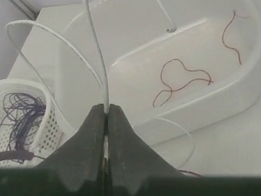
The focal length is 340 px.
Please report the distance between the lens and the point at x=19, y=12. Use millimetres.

995 mm.

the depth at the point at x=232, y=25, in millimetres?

The camera is 631 mm from the point at x=232, y=25.

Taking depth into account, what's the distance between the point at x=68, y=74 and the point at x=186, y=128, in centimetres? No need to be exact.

Approximately 23 cm.

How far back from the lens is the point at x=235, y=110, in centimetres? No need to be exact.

It's roughly 55 cm from the lens.

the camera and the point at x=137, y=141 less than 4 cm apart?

no

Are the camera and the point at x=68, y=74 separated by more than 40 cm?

yes

